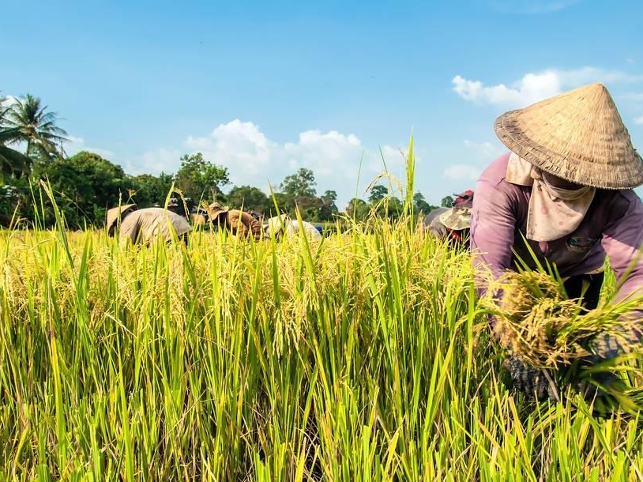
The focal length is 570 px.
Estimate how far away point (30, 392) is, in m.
1.481
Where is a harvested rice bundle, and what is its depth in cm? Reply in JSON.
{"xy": [584, 344], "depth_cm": 129.4}
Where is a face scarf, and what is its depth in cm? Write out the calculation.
Location: (549, 202)
Endpoints: (509, 157), (575, 228)
Span in the image = √((575 − 509)² + (228 − 157)²) = 97 px
Actual span ≈ 29.2 cm
Depth = focal length × actual span / span in the image = 570 × 29.2 / 97 = 171.6 cm
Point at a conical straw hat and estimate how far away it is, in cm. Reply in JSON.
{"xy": [575, 138], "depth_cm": 158.2}
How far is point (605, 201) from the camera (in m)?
1.746
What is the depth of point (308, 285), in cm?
134.1
